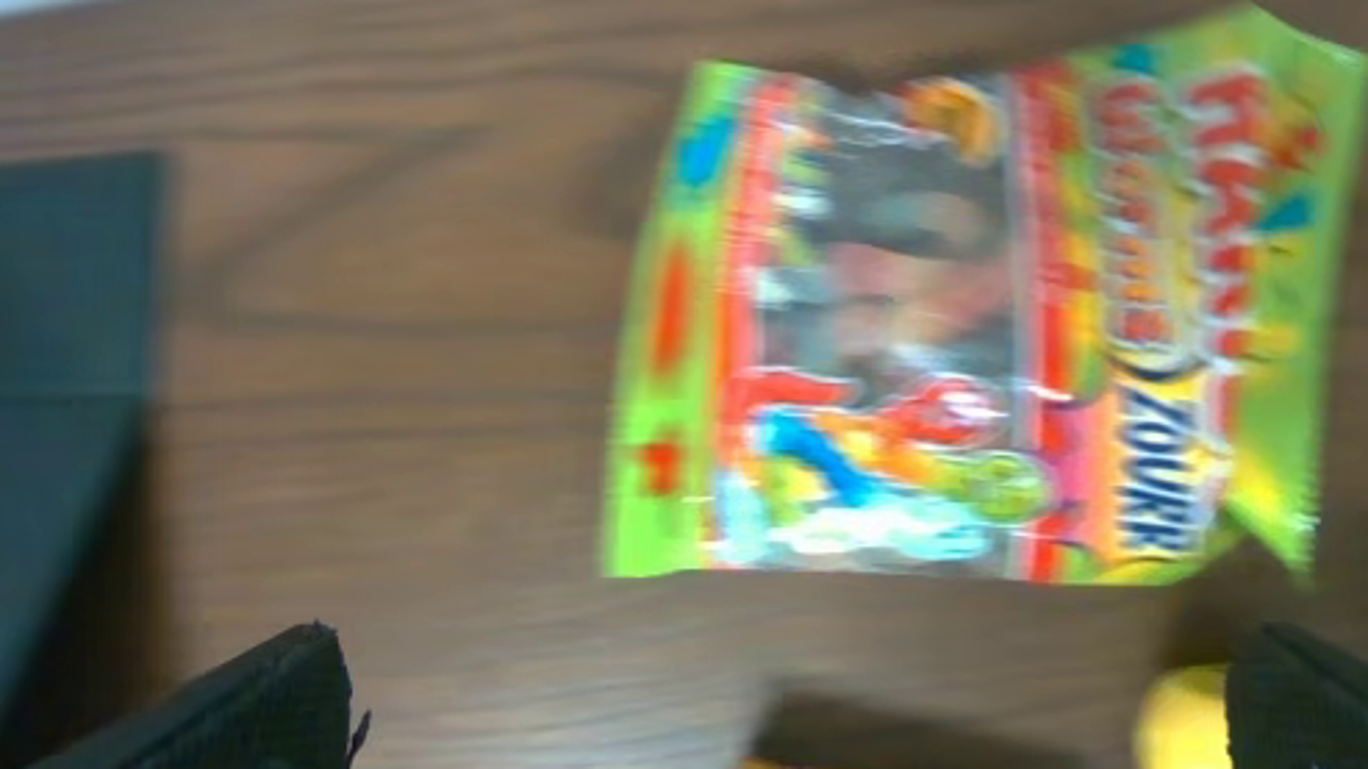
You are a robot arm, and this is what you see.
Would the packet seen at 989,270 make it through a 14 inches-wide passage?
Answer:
Yes
